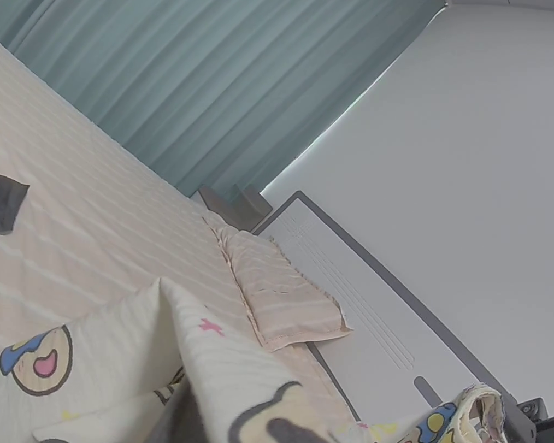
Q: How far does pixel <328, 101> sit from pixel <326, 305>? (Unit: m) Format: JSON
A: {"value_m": 1.354}
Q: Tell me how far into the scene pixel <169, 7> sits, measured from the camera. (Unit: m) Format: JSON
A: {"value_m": 1.127}
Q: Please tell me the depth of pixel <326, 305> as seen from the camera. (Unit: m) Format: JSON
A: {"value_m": 1.101}
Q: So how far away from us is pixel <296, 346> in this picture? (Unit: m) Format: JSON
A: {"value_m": 1.030}
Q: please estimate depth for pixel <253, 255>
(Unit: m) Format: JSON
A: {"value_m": 1.193}
